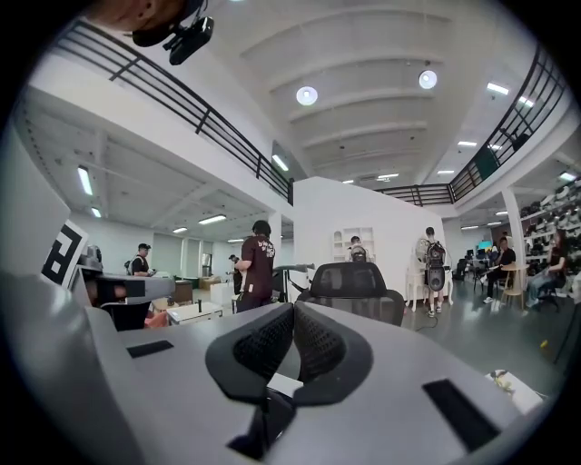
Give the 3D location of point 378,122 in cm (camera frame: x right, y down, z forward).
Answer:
(316.2, -428.5, 389.3)

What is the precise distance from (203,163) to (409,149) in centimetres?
725.2

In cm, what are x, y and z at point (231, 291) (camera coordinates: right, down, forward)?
(-217.5, 198.7, 427.2)

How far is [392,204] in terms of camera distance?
2987 millimetres

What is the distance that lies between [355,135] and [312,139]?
175.6 centimetres

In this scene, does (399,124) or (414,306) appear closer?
(414,306)

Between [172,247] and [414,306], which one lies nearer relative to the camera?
[414,306]

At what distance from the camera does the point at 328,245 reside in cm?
344.2

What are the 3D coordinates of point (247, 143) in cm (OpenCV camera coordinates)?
(-108.5, -204.8, 269.3)

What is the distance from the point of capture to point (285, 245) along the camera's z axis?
550.0 centimetres

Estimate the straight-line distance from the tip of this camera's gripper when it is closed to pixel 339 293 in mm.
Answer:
612

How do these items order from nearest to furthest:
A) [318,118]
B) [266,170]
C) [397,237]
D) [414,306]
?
[414,306], [397,237], [266,170], [318,118]

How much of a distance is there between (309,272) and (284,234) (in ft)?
8.782

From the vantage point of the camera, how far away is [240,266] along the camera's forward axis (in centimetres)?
135.1

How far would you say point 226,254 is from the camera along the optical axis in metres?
5.865

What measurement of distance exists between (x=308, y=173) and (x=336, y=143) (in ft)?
5.983

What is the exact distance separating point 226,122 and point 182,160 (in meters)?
1.474

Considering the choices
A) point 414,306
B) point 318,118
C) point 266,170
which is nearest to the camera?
point 414,306

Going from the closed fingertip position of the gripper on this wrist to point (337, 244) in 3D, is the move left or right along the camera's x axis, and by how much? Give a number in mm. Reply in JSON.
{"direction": "right", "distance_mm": 1047}

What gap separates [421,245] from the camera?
2.505m

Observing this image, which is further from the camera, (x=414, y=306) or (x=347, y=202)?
(x=347, y=202)

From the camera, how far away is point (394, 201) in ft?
9.777

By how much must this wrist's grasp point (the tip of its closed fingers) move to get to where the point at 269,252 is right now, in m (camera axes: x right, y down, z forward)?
(-0.287, 0.148, 1.414)

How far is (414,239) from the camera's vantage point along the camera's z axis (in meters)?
2.647

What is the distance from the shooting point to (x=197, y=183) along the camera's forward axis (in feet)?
7.324

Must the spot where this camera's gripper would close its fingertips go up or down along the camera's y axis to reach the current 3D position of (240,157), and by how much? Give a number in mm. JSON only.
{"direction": "up", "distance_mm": 1659}

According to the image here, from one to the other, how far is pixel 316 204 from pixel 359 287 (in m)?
3.464
